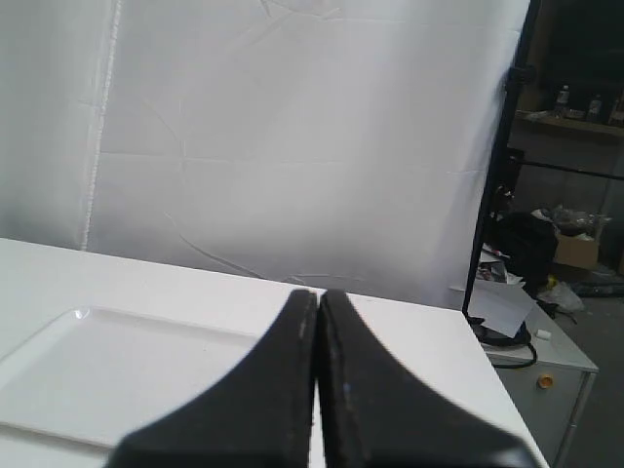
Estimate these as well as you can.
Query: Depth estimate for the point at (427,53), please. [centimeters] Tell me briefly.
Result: The z-distance from the camera to the point at (427,53) is 70.7 cm.
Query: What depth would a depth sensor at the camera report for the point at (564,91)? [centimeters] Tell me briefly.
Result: From the lens, the point at (564,91) is about 303.5 cm away.
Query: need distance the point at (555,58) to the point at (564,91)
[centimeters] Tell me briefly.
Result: The straight-line distance between the point at (555,58) and the point at (564,91) is 21.2 cm.
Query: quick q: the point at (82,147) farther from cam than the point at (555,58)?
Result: no
